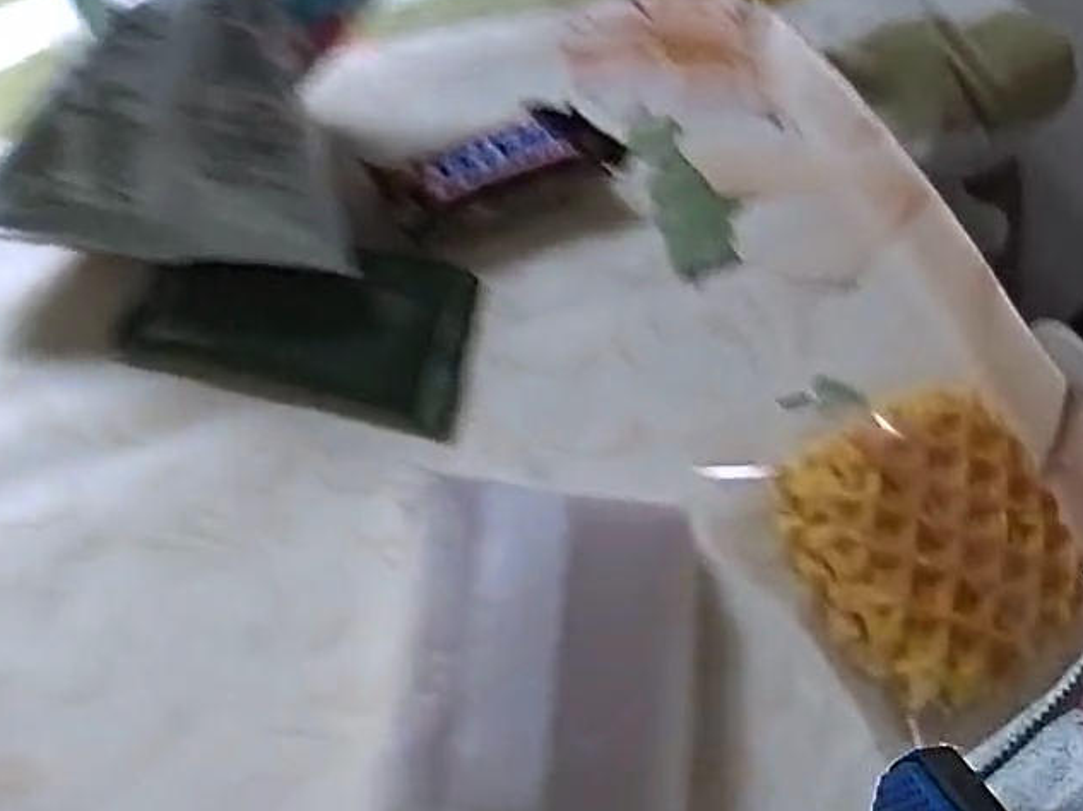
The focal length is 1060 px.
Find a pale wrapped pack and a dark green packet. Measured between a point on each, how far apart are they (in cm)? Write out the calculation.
Pale wrapped pack: pixel (555, 722), depth ≈ 21.0 cm
Dark green packet: pixel (315, 329), depth ≈ 28.8 cm
Difference across the image ≈ 10.5 cm
Depth difference = 28.8 − 21.0 = 7.8 cm
Total distance = √(difference across the image² + depth difference²) = √(10.5² + 7.8²) = 13.1 cm
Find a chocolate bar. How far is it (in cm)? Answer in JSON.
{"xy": [495, 166], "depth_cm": 30.9}
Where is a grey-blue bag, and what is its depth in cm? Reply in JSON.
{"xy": [178, 124], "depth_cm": 26.0}
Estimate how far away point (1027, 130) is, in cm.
57.6
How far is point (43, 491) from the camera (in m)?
0.26
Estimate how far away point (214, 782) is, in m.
0.23
